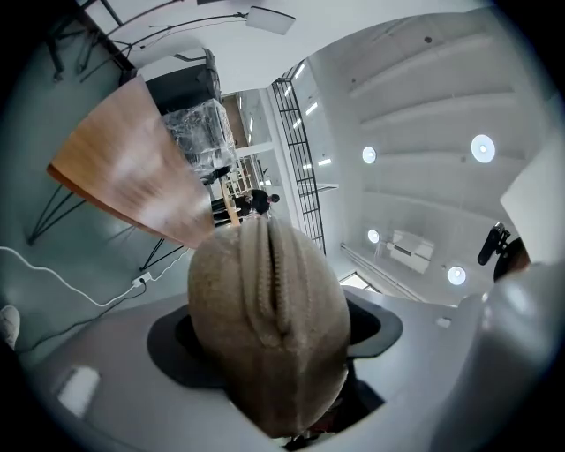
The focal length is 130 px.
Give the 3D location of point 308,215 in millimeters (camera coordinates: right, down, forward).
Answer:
(1036, -291, 5149)

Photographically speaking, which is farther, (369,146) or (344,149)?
(344,149)

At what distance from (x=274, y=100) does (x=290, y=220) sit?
418.1 centimetres

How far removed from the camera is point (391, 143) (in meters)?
3.354

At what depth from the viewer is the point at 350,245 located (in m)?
5.985

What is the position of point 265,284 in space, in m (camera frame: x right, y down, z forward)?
(-0.008, 0.030, 0.060)

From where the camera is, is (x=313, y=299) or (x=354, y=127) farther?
(x=354, y=127)

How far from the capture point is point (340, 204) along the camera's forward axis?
18.112 feet

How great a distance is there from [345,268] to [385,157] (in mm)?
4645

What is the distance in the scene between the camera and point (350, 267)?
5220mm

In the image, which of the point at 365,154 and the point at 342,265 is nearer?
the point at 365,154

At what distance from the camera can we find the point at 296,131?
420.0cm

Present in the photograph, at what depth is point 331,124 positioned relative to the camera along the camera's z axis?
4.444 m

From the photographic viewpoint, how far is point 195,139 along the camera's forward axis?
2.457 ft

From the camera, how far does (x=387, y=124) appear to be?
3.165 m

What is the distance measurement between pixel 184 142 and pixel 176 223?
68.5 cm

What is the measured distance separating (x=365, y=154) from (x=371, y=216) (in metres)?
2.745

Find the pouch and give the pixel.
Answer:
[234, 344]
